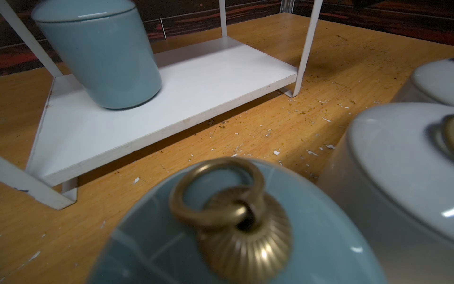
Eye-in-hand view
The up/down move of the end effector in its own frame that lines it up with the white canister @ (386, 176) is five centimetres up.
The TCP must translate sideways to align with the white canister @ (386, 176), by six centimetres to the right.
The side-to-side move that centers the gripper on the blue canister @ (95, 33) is ten centimetres to the left.
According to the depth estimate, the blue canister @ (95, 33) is twelve centimetres from the camera.
